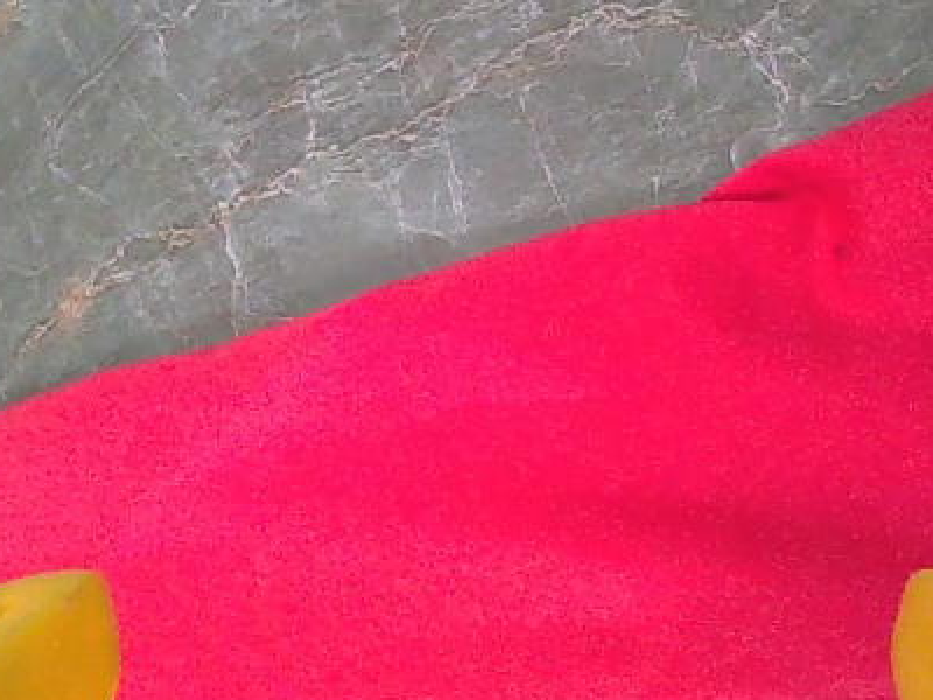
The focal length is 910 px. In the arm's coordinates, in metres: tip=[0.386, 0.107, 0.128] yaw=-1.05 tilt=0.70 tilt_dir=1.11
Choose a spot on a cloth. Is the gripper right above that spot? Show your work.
Cloth: at (530, 542)
Spot straight below the gripper: (710, 499)
Offset right in the picture ~ -0.038 m
Offset up in the picture ~ -0.010 m
Picture right, in the arm's axes = (cos(yaw), sin(yaw)) = (cos(-1.05), sin(-1.05)) = (0.498, -0.867)
Picture up, in the arm's axes = (-sin(yaw), cos(yaw)) = (0.867, 0.498)
Move = offset right * picture right + offset up * picture up = -0.038 * (0.498, -0.867) + (-0.010) * (0.867, 0.498) = (-0.028, 0.028) m
Goal = tip + move = (0.386, 0.107) + (-0.028, 0.028) = (0.358, 0.135) m
Length of the move = sqrt((-0.028)**2 + 0.028**2) = 0.040 m
Lined up (within 0.02 m)? 0.040 >= 0.02, so no
